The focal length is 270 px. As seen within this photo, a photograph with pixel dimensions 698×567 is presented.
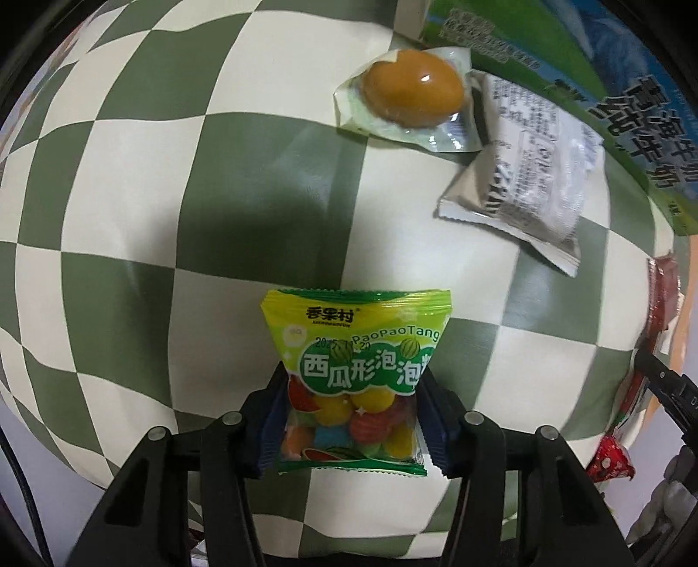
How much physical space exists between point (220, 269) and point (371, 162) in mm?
85

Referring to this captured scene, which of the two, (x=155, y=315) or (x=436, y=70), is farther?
(x=155, y=315)

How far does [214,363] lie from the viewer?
0.11 metres

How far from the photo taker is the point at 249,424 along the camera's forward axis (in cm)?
7.2

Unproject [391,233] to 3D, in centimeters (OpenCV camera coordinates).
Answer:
(1.9, -2.4, 11.6)

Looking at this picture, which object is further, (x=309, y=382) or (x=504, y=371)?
(x=504, y=371)

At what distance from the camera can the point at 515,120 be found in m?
0.09

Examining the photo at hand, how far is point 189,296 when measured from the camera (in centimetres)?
11.0

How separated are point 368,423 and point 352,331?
0.112 ft

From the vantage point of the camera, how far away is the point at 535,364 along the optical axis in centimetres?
13.0

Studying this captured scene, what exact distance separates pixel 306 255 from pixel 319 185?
0.105ft

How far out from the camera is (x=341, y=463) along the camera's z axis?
7.9 centimetres

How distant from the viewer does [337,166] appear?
112 mm

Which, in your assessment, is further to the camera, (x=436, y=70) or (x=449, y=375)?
(x=449, y=375)

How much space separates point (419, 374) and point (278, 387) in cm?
5.1

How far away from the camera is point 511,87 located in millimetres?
84

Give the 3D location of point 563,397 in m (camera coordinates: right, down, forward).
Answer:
(0.158, 0.080, 0.134)
